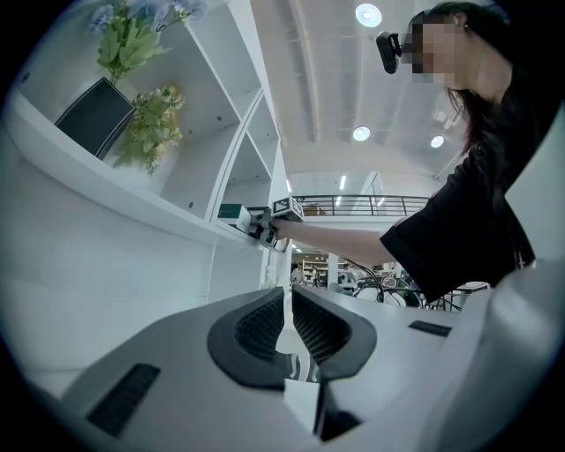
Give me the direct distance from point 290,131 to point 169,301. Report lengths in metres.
6.23 m

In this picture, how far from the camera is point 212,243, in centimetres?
48 cm

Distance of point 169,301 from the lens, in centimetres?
33 cm

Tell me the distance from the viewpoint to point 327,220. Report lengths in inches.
157 in

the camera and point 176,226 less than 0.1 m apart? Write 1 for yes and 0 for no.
0

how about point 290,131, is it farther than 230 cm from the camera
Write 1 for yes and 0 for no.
1

